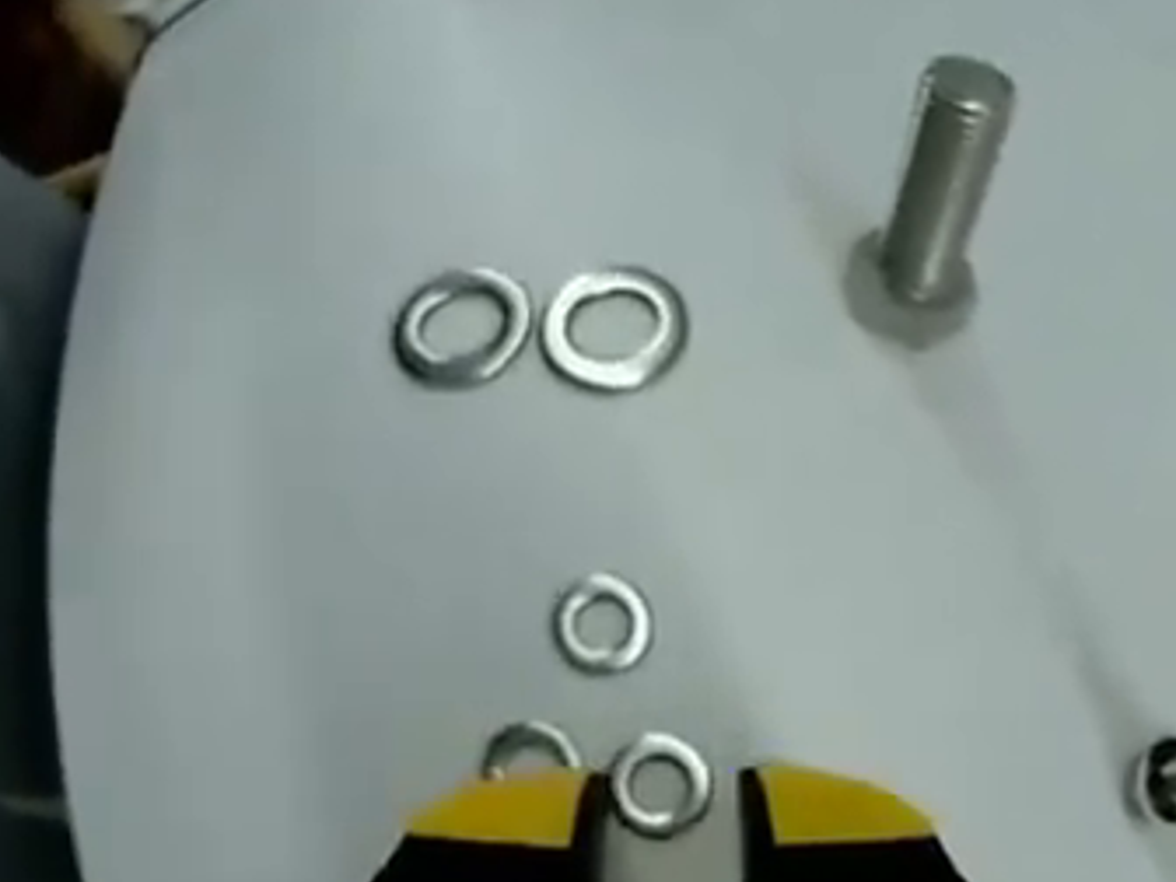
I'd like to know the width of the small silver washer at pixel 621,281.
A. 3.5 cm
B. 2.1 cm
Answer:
A.
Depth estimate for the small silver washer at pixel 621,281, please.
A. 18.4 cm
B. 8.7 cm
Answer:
A.
